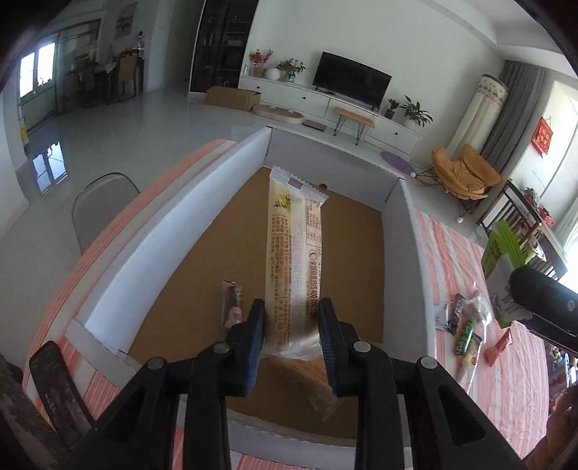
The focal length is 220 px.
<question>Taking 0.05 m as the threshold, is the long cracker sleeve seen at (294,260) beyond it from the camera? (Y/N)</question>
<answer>Y.</answer>
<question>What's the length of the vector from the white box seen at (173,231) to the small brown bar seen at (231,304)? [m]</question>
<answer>About 0.108 m.</answer>
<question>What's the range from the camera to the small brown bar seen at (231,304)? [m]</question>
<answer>About 0.249 m.</answer>
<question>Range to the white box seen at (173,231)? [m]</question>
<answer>About 0.226 m.</answer>
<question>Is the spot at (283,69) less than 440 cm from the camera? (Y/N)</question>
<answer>Y.</answer>
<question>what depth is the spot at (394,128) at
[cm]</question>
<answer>About 214.0 cm.</answer>
